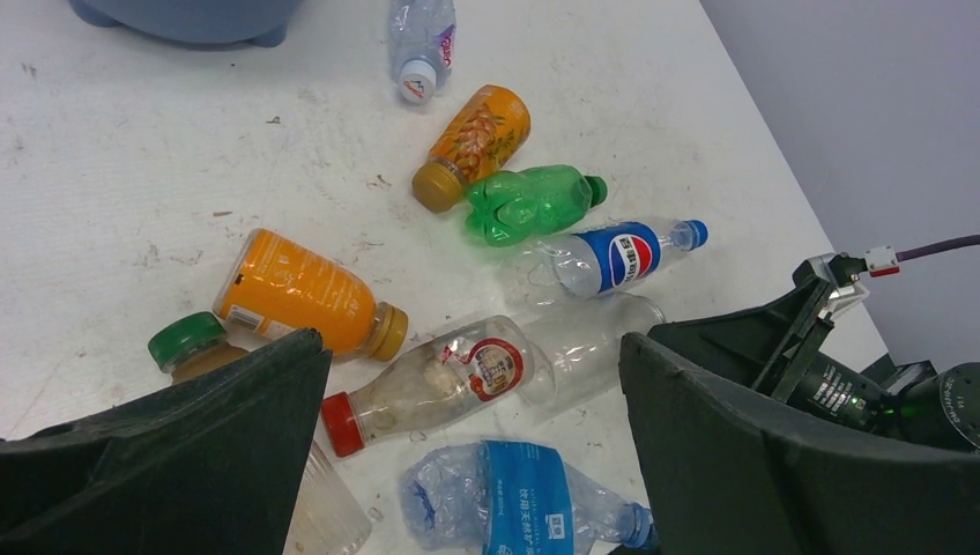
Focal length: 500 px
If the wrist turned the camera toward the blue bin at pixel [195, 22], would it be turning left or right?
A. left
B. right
A
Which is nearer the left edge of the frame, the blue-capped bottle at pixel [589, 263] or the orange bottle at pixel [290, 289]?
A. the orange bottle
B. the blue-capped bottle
A
